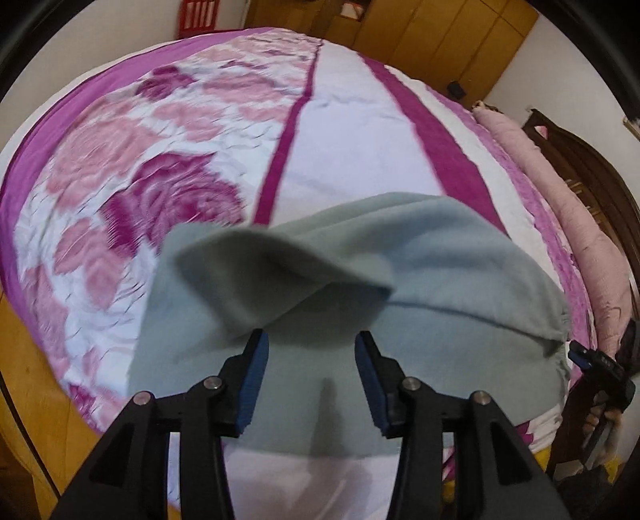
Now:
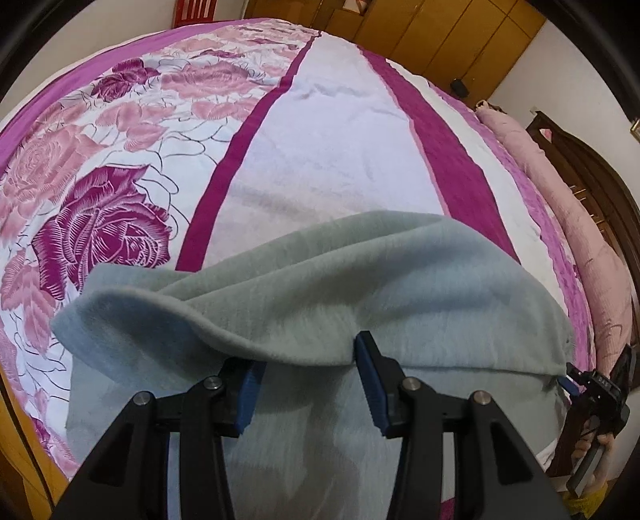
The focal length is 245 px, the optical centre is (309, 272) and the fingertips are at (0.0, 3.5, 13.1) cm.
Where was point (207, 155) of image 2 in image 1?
[263, 147]
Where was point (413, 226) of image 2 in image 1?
[424, 198]
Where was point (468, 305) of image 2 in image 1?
[470, 264]
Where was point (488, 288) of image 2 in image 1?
[483, 251]
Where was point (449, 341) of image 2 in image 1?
[456, 288]
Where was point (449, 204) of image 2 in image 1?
[448, 193]
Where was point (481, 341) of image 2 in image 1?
[482, 296]
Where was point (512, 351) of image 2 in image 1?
[511, 311]
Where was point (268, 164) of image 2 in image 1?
[309, 157]
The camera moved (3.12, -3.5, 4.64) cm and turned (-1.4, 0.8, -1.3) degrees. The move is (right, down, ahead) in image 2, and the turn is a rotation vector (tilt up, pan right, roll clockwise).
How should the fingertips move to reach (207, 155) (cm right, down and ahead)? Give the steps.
In image 1: (263, 147)
Lens distortion: too large to triangulate
Depth by eye ≈ 15.3 cm
Right of the camera ≈ -7.5 cm
Down from the camera ≈ -8.6 cm
From the fingertips = (right, down, depth) − fingertips = (-7.5, -8.6, 15.3) − (0.0, 3.5, 13.1) = (-7.5, -12.1, 2.2) cm
Between the fingers? no
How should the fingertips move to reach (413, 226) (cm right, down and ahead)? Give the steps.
In image 1: (424, 198)
Lens distortion: too large to triangulate
Depth by eye ≈ 14.3 cm
Right of the camera ≈ 6.5 cm
Down from the camera ≈ -2.9 cm
From the fingertips = (right, down, depth) − fingertips = (6.5, -2.9, 14.3) − (0.0, 3.5, 13.1) = (6.5, -6.4, 1.2) cm
Between the fingers? no
